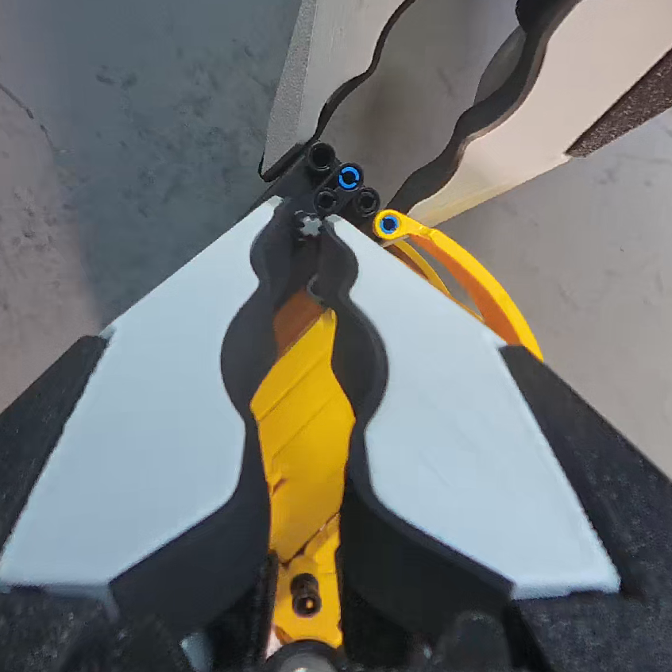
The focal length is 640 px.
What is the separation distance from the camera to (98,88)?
8.02 inches

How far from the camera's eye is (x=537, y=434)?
83 mm

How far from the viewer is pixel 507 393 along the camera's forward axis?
0.088 meters

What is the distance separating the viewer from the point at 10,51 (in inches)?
7.65

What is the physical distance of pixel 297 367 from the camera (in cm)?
16.6

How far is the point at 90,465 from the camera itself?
0.249ft

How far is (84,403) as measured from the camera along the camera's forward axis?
84 mm
